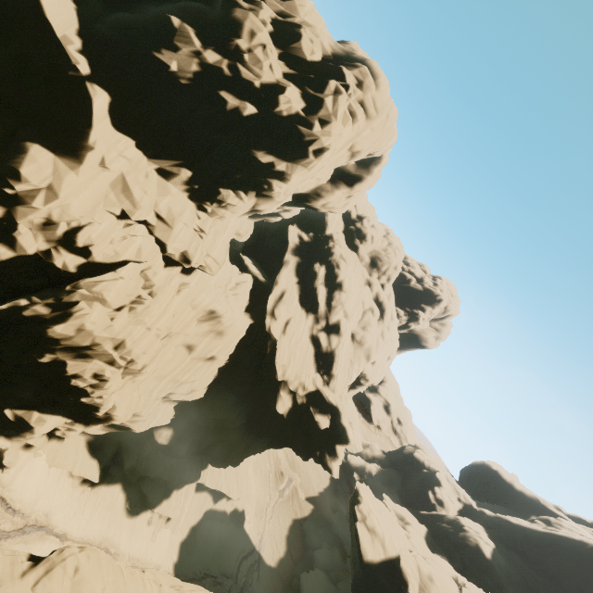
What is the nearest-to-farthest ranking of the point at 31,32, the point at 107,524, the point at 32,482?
the point at 31,32
the point at 32,482
the point at 107,524

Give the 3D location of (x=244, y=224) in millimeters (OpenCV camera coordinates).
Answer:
(-6406, -8787, 36281)

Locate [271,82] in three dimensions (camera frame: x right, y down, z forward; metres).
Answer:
(-1.48, -12.83, 17.81)

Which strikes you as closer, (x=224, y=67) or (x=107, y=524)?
(x=224, y=67)

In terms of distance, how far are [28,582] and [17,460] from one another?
11297 mm

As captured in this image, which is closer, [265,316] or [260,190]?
[260,190]

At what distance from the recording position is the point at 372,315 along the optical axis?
4350 cm

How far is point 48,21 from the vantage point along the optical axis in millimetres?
14008

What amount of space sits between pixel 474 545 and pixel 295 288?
53481 millimetres

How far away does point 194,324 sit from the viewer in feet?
74.3

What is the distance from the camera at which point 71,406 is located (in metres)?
19.9

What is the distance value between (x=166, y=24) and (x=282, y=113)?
7347 millimetres

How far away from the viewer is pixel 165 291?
1775cm

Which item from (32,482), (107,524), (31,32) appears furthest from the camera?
(107,524)

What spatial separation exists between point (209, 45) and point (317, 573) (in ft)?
190

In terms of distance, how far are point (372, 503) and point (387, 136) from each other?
44.1 meters

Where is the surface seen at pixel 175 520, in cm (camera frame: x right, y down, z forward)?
(-1304, 2414, 3198)

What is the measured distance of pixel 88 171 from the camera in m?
15.6

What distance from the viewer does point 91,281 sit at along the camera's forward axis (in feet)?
49.2

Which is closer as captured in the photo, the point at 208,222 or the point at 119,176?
the point at 119,176

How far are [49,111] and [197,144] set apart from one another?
289 inches

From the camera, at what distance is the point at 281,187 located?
20844mm

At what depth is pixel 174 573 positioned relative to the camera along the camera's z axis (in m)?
30.7
